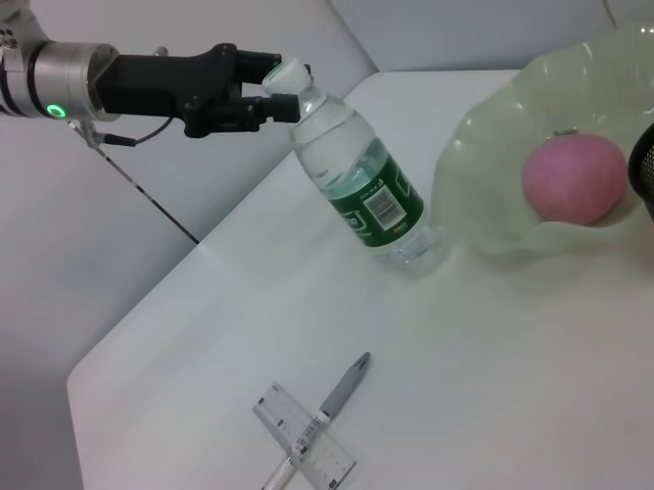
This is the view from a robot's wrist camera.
Sorting by position in the frame with the highest in the image listed first, which of the bottle at (341, 153) or the white cap at (289, 77) comes first?
Options: the white cap | the bottle
Answer: the white cap
A case fits the white cap at (289, 77) snugly. Would there be room to spare if the bottle at (341, 153) were put in it instead?
Options: yes | no
Answer: no
Would the white cap at (289, 77) fit inside a box that only just holds the bottle at (341, 153)?
Options: no | yes
Answer: yes
Sliding the fruit plate at (591, 87) straight sideways out of the frame, which way is the longer trip, left or right?
Options: right | left
Answer: left
